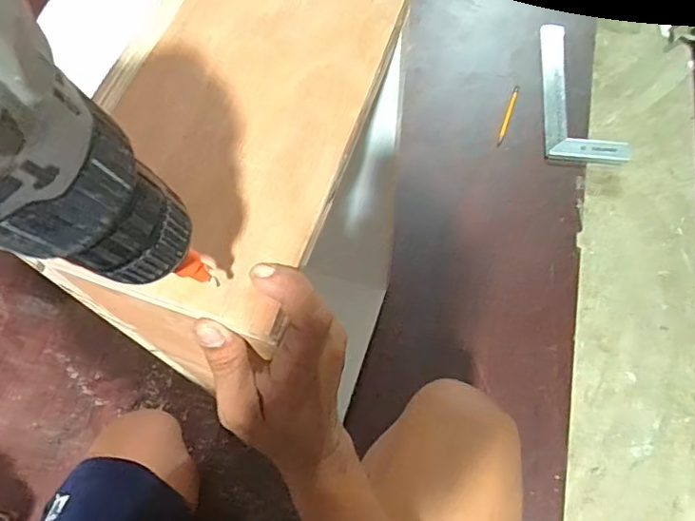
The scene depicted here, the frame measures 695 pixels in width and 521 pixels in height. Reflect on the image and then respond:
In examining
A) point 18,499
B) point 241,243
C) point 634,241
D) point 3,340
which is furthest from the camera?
point 634,241

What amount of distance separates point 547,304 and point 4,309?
0.836m

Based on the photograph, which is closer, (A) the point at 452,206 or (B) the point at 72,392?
(B) the point at 72,392

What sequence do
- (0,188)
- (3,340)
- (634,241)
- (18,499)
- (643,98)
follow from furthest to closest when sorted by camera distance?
(643,98)
(634,241)
(3,340)
(18,499)
(0,188)

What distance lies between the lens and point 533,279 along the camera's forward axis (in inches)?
33.80

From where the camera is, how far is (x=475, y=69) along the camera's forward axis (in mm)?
1035

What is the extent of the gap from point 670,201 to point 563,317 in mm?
328

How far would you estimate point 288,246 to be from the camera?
0.284 m

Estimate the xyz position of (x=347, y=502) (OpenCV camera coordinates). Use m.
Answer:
(0.000, 0.149, 0.333)

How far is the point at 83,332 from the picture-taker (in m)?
0.815

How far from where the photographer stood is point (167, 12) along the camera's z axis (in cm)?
35.8

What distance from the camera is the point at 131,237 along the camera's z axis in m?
0.170

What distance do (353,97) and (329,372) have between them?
163 millimetres

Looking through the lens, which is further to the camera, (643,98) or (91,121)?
(643,98)

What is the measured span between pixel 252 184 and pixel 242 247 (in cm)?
3.9

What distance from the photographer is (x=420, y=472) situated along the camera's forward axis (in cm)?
43.1

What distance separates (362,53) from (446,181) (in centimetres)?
61.9

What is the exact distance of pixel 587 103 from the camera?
0.993 meters

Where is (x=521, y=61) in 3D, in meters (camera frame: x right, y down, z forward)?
(0.328, -0.375, 1.023)

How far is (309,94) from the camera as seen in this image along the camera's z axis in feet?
1.082

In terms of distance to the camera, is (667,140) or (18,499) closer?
(18,499)

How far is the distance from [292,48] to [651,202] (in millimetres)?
831

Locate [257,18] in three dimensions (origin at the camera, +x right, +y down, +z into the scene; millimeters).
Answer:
(-60, -160, 358)
